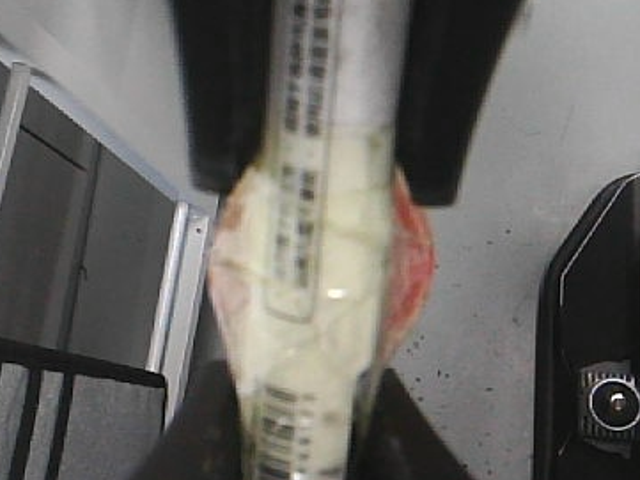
Input: Tell me how far into the scene the surface at <515, 46> sits, measured from the camera.
Output: The surface at <515, 46> appears at a camera distance of 112.4 cm.
Input: How far is the surface at <16, 124> from where the picture was taken?
Output: The z-distance from the camera to the surface at <16, 124> is 42.4 cm.
Input: Camera-wise, the surface at <515, 192> or the surface at <472, 116>, which is closer?
Output: Of the surface at <472, 116> and the surface at <515, 192>, the one nearer the lens is the surface at <472, 116>.
